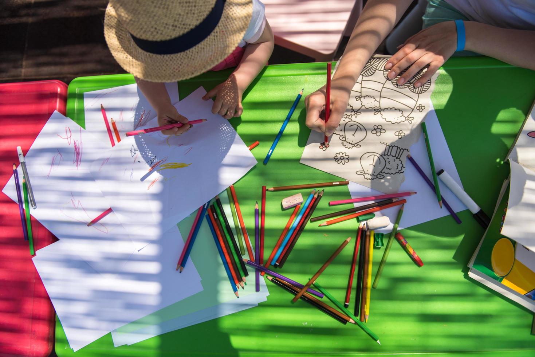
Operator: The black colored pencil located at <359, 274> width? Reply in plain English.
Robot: It's about 0.008 m across.
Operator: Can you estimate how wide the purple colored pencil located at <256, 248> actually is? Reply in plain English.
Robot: Somewhere near 0.008 m.
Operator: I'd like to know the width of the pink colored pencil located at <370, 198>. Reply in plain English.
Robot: Maybe 0.007 m.
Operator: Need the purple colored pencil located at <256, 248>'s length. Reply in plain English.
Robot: My estimate is 0.175 m.
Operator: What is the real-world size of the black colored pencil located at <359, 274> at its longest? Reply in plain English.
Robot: Probably 0.164 m.
